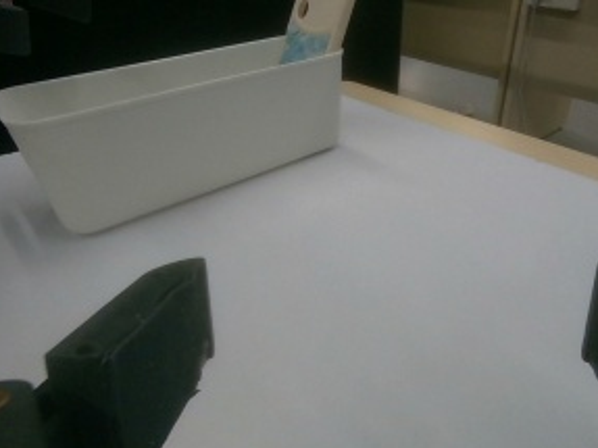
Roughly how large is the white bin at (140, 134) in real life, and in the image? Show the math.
Physical size: about 25.7 cm
Edge pixels: (27, 164), (338, 105)
Apparent size = sqrt((338 - 27)^2 + (164 - 105)^2) = 317 px
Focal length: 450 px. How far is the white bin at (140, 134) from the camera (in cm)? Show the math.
Distance from the camera = focal length * physical size / apparent size = 450 * 25.7 / 317 = 36.5 cm
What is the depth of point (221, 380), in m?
0.24
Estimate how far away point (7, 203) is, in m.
0.39
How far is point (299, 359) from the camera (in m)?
0.25
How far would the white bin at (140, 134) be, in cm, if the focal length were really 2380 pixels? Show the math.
Distance from the camera = focal length * physical size / apparent size = 2380 * 25.7 / 317 = 193.0 cm
